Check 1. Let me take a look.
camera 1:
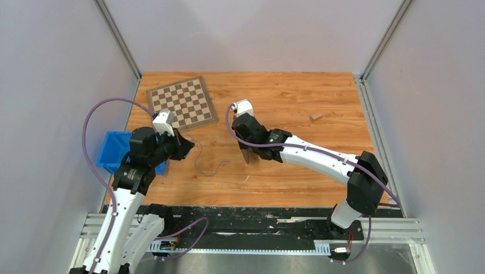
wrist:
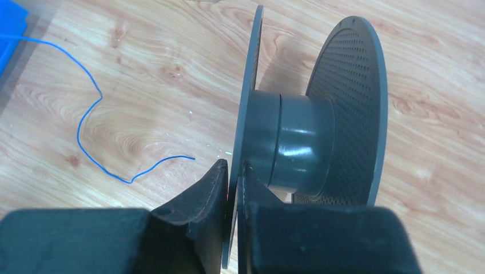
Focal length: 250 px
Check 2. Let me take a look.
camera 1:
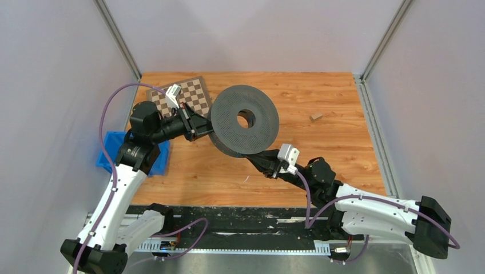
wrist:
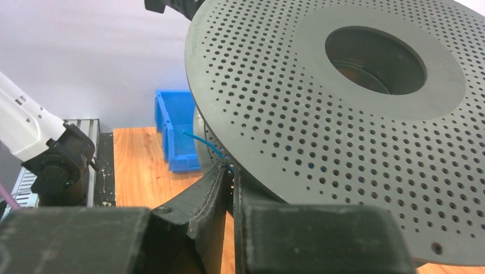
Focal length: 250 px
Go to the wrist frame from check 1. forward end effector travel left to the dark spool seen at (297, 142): 2.0 cm
